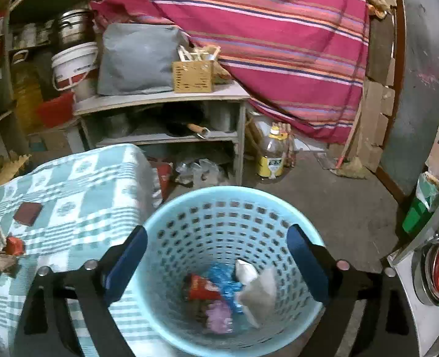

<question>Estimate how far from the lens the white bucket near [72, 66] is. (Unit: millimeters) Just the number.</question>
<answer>618</answer>
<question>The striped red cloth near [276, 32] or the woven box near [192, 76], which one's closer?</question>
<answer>woven box</answer>
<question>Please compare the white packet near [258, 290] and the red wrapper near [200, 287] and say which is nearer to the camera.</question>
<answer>white packet</answer>
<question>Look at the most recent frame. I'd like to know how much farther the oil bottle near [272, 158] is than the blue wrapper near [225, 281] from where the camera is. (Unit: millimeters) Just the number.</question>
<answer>661</answer>
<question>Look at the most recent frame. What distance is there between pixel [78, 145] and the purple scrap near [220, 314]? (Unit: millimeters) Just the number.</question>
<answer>850</answer>
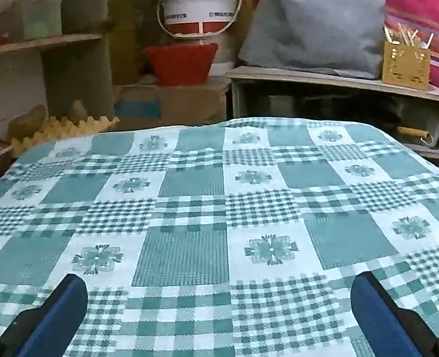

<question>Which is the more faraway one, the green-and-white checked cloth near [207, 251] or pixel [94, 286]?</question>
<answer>green-and-white checked cloth near [207, 251]</answer>
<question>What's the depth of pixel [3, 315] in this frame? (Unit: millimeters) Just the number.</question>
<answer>196</answer>
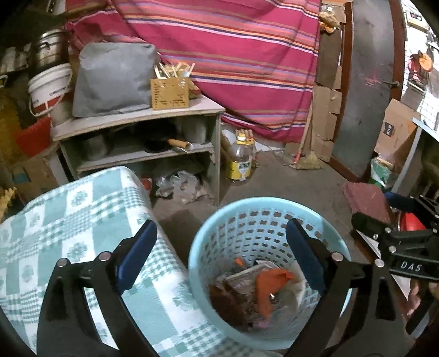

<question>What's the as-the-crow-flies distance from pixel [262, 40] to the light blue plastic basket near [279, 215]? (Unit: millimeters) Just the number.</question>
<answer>1096</answer>
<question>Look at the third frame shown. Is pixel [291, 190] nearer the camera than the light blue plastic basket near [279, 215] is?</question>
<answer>no</answer>
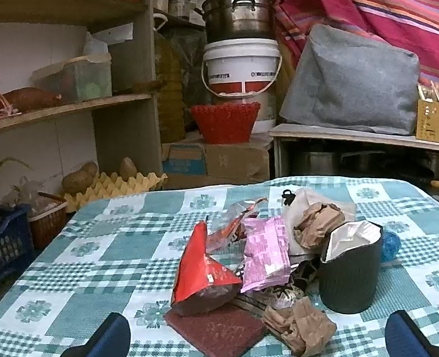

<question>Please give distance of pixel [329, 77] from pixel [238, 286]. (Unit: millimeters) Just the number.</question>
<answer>898</answer>
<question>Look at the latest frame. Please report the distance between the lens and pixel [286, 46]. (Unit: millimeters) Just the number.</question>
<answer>1254</answer>
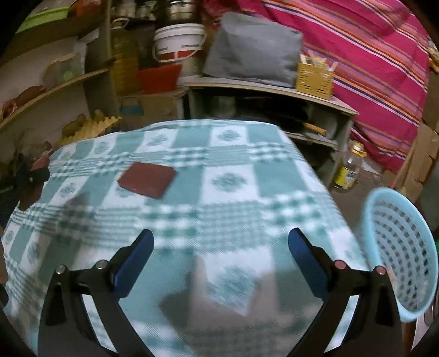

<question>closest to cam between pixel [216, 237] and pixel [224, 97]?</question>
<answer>pixel [216, 237]</answer>
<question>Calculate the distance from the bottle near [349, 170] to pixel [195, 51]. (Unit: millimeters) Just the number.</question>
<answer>1110</answer>
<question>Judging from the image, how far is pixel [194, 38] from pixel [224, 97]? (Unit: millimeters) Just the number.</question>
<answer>400</answer>
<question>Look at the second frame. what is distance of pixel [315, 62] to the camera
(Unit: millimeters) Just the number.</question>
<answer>953</answer>
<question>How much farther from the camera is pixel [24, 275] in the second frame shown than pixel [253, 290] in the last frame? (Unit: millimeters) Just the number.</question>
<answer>110</answer>
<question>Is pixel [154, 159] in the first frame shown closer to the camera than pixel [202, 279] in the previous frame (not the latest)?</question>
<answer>no</answer>
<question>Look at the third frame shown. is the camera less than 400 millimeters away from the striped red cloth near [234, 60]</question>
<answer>no</answer>
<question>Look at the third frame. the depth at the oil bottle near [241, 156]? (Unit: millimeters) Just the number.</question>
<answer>1048</answer>
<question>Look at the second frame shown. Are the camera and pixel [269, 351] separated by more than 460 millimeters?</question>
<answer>no</answer>
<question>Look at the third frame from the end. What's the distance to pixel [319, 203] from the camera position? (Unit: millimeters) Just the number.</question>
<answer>1016</answer>
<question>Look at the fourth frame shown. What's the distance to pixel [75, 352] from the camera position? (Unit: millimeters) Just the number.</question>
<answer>77</answer>
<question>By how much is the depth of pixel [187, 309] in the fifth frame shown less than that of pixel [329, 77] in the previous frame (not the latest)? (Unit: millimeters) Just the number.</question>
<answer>845</answer>
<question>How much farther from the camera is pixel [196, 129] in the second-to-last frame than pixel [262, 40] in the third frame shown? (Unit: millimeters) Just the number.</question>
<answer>500</answer>
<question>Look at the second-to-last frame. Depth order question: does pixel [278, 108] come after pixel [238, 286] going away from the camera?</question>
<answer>yes</answer>
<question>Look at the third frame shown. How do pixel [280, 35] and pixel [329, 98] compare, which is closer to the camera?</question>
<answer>pixel [280, 35]</answer>
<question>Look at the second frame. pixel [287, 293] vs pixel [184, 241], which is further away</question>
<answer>pixel [184, 241]</answer>
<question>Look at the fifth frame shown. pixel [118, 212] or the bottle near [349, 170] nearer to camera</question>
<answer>pixel [118, 212]</answer>
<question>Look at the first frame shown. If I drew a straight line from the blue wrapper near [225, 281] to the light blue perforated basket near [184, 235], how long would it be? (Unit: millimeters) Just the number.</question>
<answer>135</answer>
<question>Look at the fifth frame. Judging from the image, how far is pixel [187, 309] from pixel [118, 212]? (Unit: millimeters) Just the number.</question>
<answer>157</answer>
